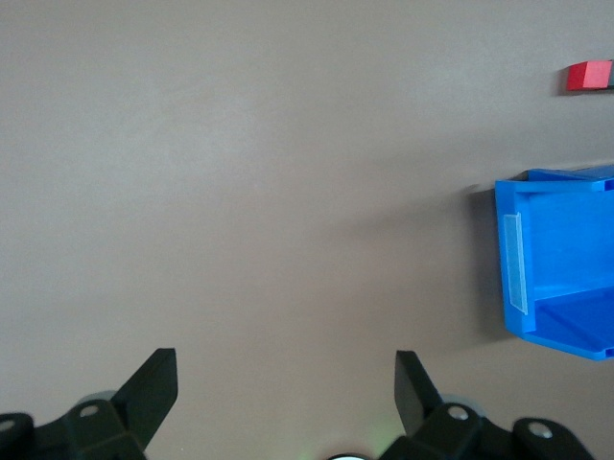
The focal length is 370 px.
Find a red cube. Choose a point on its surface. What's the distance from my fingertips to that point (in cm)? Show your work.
Where the fingertips would meet: at (286, 374), depth ≈ 16.4 cm
Red cube: at (591, 74), depth ≈ 52.5 cm
Ahead = object depth − fingertip depth = 52.5 − 16.4 = 36.1 cm
Right of the fingertips ≈ 41.1 cm
Down from the fingertips ≈ -29.0 cm
Distance = √(ahead² + right² + down²) = √(36.1² + 41.1² + (-29.0)²) = 61.9 cm
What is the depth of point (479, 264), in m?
0.599
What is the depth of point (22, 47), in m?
0.521
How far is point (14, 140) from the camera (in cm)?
54.8
